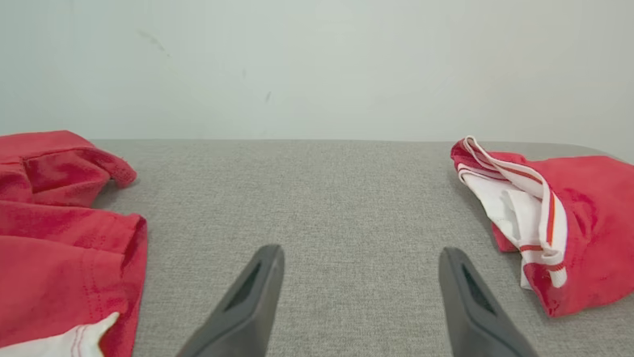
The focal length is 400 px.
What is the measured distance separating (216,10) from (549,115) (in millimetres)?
531

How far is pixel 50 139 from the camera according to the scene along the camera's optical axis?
0.287m

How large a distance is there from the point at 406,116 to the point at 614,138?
1.199 feet

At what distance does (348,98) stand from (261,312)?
22.13 inches

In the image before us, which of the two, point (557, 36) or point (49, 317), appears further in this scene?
point (557, 36)

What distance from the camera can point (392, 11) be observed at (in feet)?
1.841

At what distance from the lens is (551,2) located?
535 mm

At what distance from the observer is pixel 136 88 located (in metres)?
0.644

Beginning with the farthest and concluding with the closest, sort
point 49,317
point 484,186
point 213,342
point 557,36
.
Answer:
1. point 557,36
2. point 484,186
3. point 49,317
4. point 213,342

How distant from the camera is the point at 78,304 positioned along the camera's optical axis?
0.678ft

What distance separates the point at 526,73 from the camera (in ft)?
1.916

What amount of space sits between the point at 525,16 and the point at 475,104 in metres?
0.140

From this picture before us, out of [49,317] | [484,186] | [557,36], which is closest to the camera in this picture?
[49,317]

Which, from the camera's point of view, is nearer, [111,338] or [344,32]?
[111,338]

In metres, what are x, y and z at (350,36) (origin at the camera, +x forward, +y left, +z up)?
(0.582, -0.050, 0.203)

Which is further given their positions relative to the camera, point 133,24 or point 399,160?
point 133,24

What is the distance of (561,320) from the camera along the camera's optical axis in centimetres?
20.0

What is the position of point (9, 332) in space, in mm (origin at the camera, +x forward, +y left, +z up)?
(195, 143, -72)

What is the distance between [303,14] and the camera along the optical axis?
0.574m

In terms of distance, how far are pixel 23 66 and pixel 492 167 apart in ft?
2.253

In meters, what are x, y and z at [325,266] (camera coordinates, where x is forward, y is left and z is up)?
(0.241, -0.006, -0.053)

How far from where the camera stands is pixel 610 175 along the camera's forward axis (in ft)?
0.909

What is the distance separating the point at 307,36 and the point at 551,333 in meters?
0.505
